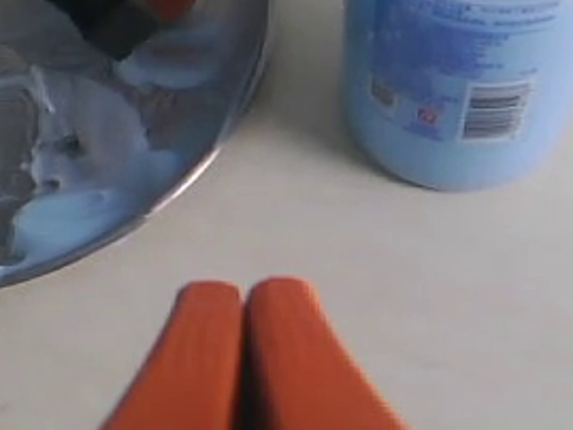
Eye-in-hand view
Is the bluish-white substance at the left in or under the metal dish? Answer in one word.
In

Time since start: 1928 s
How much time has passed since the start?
1928 s

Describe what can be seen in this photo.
A pale surface holds a round metal dish, partly in view, with a bluish-white substance smeared inside it. A blue container with printed labelling stands at the upper right. Two orange gripper fingers reach in from the bottom edge.

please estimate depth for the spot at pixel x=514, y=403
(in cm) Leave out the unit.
37.4

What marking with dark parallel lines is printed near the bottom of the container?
It is a barcode on a white patch.

